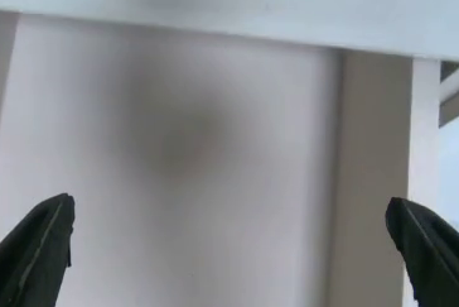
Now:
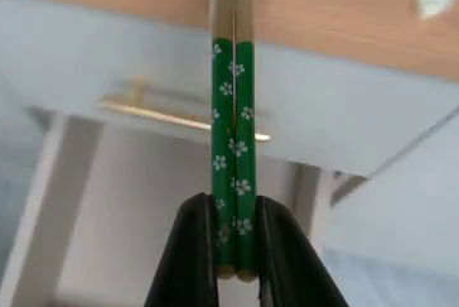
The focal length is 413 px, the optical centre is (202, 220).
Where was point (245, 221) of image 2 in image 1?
moved
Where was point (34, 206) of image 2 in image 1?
out of view
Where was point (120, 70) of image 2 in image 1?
out of view
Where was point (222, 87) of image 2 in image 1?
moved
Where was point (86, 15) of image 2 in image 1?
out of view
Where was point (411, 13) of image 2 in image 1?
out of view
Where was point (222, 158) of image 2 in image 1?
moved
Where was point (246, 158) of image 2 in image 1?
moved
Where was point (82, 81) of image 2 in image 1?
out of view
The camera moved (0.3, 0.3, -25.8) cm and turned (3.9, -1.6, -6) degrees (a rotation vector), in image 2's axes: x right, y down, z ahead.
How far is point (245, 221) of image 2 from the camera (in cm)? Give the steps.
Match in image 1: it moved, so can't triangulate
Estimated depth ≈ 12.9 cm
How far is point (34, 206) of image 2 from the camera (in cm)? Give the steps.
Match in image 1: out of view, so can't triangulate
Estimated depth ≈ 49.9 cm
